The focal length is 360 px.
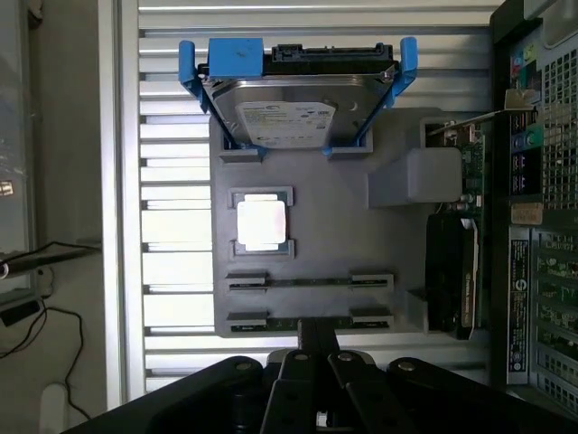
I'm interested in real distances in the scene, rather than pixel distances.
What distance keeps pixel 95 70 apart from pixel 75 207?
0.447 metres

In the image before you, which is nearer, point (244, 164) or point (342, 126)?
point (342, 126)

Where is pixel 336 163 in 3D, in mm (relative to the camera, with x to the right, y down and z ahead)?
(44, -53, 324)

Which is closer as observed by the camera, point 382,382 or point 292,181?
point 382,382

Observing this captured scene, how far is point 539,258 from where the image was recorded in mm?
304

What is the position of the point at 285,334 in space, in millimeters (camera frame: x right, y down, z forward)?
(-2, 105, 331)

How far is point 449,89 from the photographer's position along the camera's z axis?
33.2cm

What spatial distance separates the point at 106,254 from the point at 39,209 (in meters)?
1.030

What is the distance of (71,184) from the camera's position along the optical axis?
113.6 centimetres

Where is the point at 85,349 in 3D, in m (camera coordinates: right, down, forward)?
(-0.680, 0.430, 1.179)

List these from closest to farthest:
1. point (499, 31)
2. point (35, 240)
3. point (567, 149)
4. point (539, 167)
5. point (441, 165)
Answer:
point (441, 165) < point (567, 149) < point (539, 167) < point (499, 31) < point (35, 240)

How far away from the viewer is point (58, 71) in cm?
113.8

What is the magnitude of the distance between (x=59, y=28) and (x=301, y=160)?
4.088ft

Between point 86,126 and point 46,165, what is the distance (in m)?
0.182

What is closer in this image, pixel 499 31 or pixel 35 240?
pixel 499 31

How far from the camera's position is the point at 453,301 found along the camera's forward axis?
0.263 m

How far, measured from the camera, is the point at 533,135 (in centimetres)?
28.5

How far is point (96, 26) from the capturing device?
1.133 m

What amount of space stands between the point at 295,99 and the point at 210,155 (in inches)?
5.83

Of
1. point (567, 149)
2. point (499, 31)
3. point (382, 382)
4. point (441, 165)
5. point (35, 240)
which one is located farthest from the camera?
point (35, 240)

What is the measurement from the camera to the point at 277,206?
1.022 feet

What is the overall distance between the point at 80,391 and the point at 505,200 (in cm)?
138.0

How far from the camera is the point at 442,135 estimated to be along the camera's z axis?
27.7 centimetres
